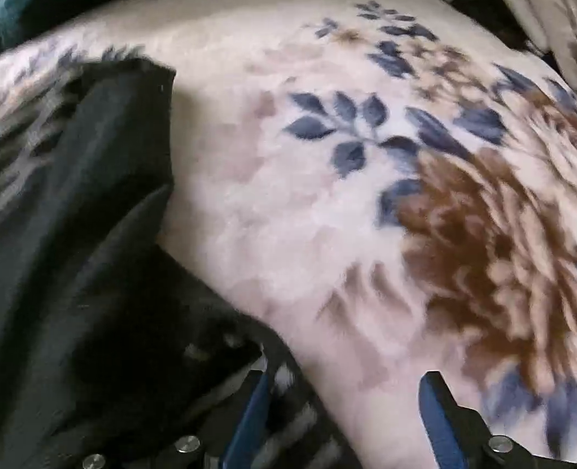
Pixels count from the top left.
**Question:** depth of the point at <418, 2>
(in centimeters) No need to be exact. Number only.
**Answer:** 31

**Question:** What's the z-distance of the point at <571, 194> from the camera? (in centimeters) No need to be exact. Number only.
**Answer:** 20

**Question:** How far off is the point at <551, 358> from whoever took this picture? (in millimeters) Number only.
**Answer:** 141

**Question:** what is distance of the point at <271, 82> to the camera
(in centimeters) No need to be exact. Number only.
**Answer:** 22

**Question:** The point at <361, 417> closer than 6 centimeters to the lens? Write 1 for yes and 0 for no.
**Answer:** 0

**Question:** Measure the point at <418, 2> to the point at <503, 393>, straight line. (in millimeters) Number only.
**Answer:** 405

